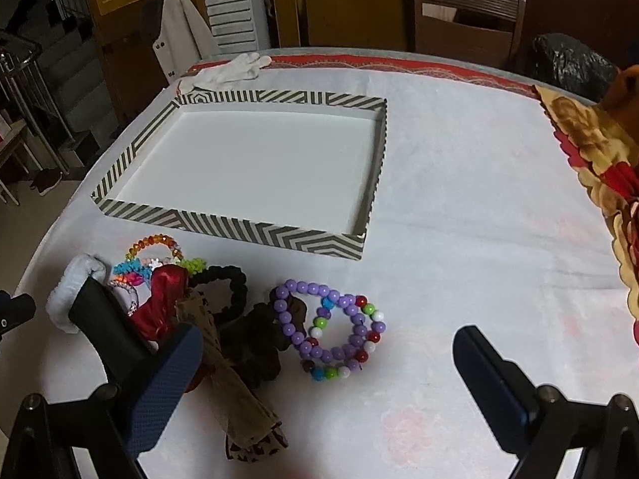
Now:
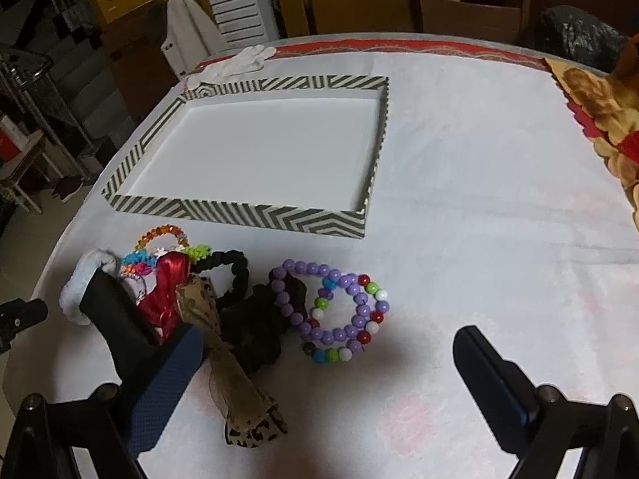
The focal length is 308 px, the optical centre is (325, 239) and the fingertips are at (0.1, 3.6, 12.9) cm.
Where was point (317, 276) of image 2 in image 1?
[316, 296]
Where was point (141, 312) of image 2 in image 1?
[134, 324]
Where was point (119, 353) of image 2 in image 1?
[111, 363]
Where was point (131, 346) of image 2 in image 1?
[124, 356]
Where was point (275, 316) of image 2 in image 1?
[277, 336]
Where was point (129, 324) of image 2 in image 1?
[122, 333]
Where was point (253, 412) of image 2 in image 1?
[257, 428]
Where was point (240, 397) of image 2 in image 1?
[244, 414]
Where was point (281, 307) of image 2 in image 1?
[282, 327]
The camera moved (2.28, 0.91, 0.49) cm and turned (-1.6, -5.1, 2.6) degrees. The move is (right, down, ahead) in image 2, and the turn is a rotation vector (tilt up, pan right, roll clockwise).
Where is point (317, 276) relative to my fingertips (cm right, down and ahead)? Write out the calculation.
Match in image 1: (316, 296)
Lens distortion: small
Without the rotation = (316, 296) rotated by (1.6, 5.1, -2.6) degrees = (346, 287)
Parallax in x = 346 - 317 = 29 px
Pixels from centre = 346 - 325 = 21 px
Depth = (focal length × move right - pixels from centre × move ahead) / parallax = (308 × 2.28 - 21 × 0.49) / 29 = (702.24 - 10.29) / 29 = 691.95 / 29 = 23.9 cm
Right of the camera = (x - centre x) × depth / focal length = (317 - 325) × 23.9 / 308 = -0.6 cm
Down from the camera = (y - centre y) × depth / focal length = (276 - 239) × 23.9 / 308 = 2.9 cm
Offset = (right, down, depth) - fingertips = (-0.6, 2.9, 23.9) - (0.1, 3.6, 12.9) = (-0.7, -0.7, 11.0) cm
Between the fingers? no
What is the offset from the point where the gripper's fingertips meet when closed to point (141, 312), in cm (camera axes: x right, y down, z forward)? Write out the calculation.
Match in image 1: (134, 324)
Lens distortion: noticeable, but triangulation still works here
Without the rotation = (134, 324) rotated by (1.6, 5.1, -2.6) degrees = (175, 318)
Parallax in x = 175 - 141 = 34 px
Pixels from centre = 175 - 325 = -150 px
Depth = (focal length × move right - pixels from centre × move ahead) / parallax = (308 × 2.28 - (-150) × 0.49) / 34 = (702.24 - (-73.5)) / 34 = 775.74 / 34 = 22.8 cm
Right of the camera ≈ -16.0 cm
Down from the camera ≈ 6.4 cm
Offset = (right, down, depth) - fingertips = (-16.0, 6.4, 22.8) - (0.1, 3.6, 12.9) = (-16.1, 2.8, 9.9) cm
Between the fingers? no
